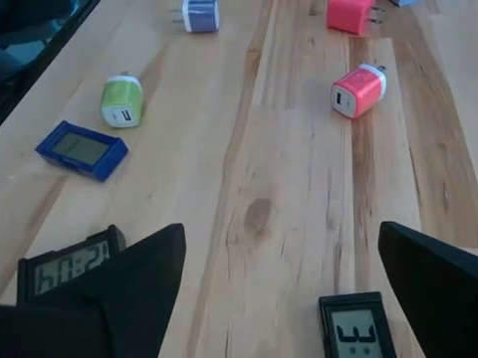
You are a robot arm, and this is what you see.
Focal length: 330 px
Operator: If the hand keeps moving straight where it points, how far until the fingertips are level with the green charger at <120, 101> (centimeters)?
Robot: 17.3
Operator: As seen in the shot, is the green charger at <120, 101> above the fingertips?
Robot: yep
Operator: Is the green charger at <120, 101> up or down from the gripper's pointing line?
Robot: up
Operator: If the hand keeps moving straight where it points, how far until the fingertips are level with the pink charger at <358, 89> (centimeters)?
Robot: 16.6
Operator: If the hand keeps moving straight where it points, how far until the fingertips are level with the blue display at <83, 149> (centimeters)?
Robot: 15.2
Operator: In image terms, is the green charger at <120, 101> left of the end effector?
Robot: yep
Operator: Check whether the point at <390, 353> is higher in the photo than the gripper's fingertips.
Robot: nope
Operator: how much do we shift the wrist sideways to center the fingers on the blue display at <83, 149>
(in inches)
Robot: 5.9 to the left
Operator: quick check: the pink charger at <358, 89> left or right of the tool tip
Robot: right
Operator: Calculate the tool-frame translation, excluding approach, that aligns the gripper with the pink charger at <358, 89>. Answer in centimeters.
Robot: 6.7 to the right, 3.1 up
